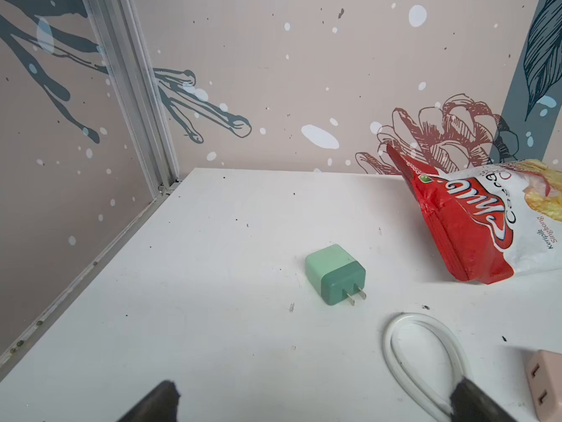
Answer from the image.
Query: How should I move, left or right, to get my gripper in line with the snack bag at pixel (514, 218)?
Result: right
Query: gap between jaw tips and the teal plug at pixel (335, 273)?
Result: about 158 millimeters
Query: Along the tool's pointing axis, how far past the tip is the snack bag?
Result: about 210 millimeters
